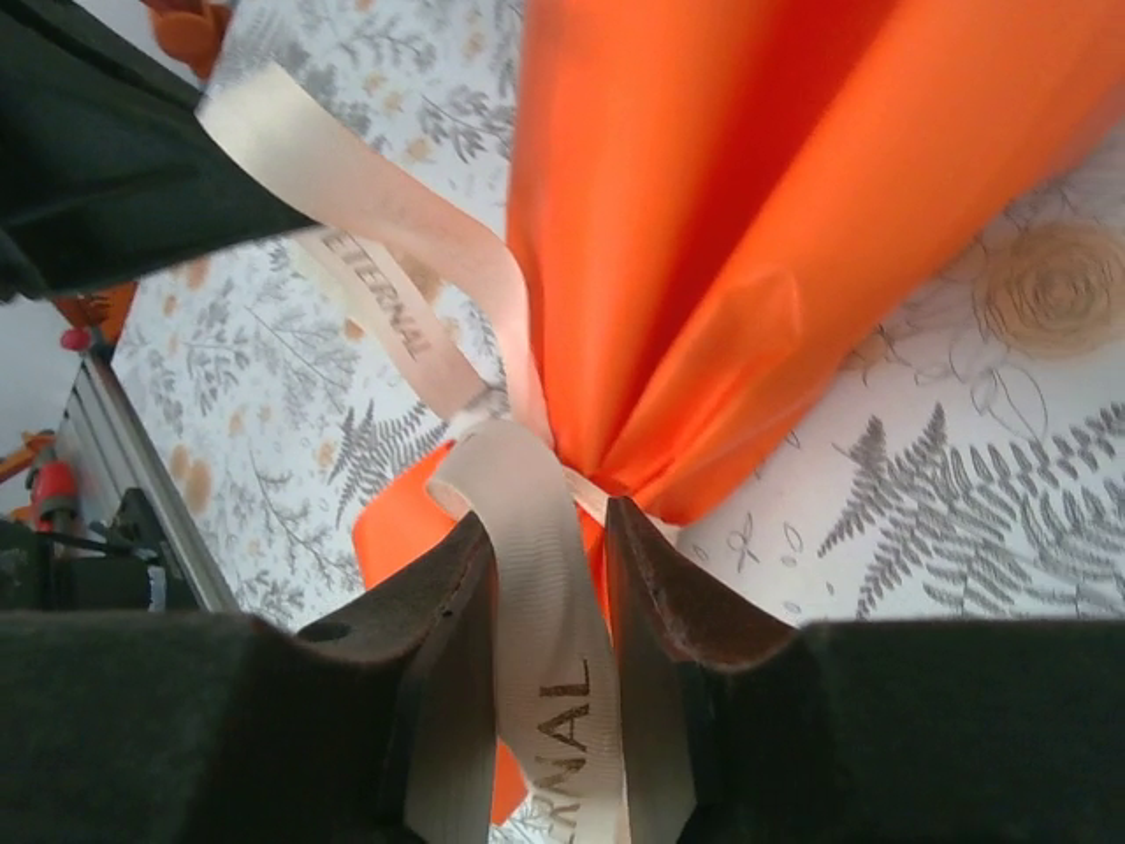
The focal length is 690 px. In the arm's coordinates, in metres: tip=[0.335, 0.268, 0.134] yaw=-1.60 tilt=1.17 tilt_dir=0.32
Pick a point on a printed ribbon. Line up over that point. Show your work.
Printed ribbon: pixel (547, 616)
Spot straight below the gripper: (773, 522)
Error right in the image ≈ 0.009 m (as if seen from straight overhead; perspective puts the point's pixel left of the landing spot)
Error up in the image ≈ -0.021 m
Image right, in the arm's axes = (cos(yaw), sin(yaw)) = (cos(-1.60), sin(-1.60)) = (-0.029, -1.000)
Image up, in the arm's axes = (-sin(yaw), cos(yaw)) = (1.000, -0.029)
Move = error right × image right + error up × image up = 0.009 × (-0.029, -1.000) + (-0.021) × (1.000, -0.029) = (-0.021, -0.008) m
New position = tip + move = (0.335, 0.268) + (-0.021, -0.008) = (0.314, 0.260) m
Length of the move = √((-0.021)² + (-0.008)²) = 0.022 m
Already lined up (within 0.02 m)? 0.022 ≥ 0.02, so no
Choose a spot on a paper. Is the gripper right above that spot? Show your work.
Paper: pixel (739, 231)
Spot straight below the gripper: (773, 522)
Error right in the image ≈ 0.017 m (as if seen from straight overhead; perspective puts the point's pixel left of the landing spot)
Error up in the image ≈ 0.084 m
Image right, in the arm's axes = (cos(yaw), sin(yaw)) = (cos(-1.60), sin(-1.60)) = (-0.029, -1.000)
Image up, in the arm's axes = (-sin(yaw), cos(yaw)) = (1.000, -0.029)
Move = error right × image right + error up × image up = 0.017 × (-0.029, -1.000) + 0.084 × (1.000, -0.029) = (0.084, -0.019) m
New position = tip + move = (0.335, 0.268) + (0.084, -0.019) = (0.419, 0.249) m
Length of the move = √(0.084² + (-0.019)²) = 0.086 m
Lined up (within 0.02 m)? 0.086 ≥ 0.02, so no
